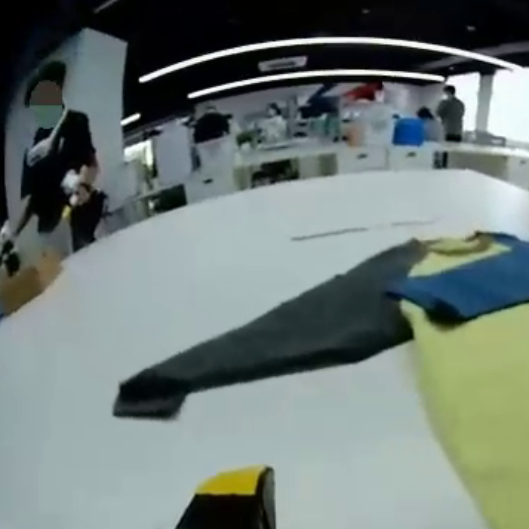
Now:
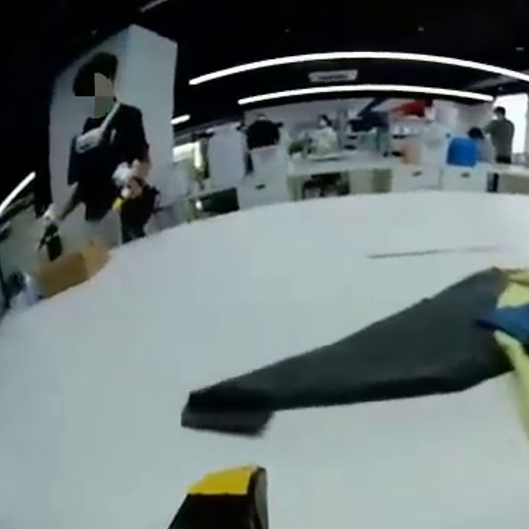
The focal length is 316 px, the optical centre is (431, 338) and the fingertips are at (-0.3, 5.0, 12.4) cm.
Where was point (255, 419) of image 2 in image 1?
[172, 403]
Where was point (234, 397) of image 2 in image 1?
[154, 384]
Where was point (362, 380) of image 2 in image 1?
[266, 357]
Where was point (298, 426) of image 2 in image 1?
[208, 406]
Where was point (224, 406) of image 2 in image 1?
[147, 394]
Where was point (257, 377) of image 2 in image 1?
[171, 363]
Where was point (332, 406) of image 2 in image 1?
[239, 384]
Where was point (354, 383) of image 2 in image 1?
[259, 360]
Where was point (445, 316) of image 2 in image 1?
[356, 290]
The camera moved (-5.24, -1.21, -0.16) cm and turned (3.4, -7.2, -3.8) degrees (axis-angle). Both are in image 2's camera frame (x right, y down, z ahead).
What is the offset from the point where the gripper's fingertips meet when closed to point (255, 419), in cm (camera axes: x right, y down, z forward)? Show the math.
Same point in image 1: (172, 403)
Lens distortion: too large to triangulate
Estimated depth: about 21.3 cm
Right of the camera: about -13.7 cm
Down from the camera: about 6.3 cm
Offset = (right, down, depth) - fingertips = (-13.7, 6.3, 21.3) - (-0.3, 5.0, 12.4) = (-13.4, 1.3, 8.9) cm
Would closing now pinch that exact spot? no
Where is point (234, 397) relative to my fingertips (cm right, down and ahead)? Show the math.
Same point in image 1: (154, 384)
Lens distortion: too large to triangulate
Estimated depth: about 21.7 cm
Right of the camera: about -16.0 cm
Down from the camera: about 4.8 cm
Offset = (right, down, depth) - fingertips = (-16.0, 4.8, 21.7) - (-0.3, 5.0, 12.4) = (-15.7, -0.2, 9.3) cm
Would closing now pinch that exact spot? no
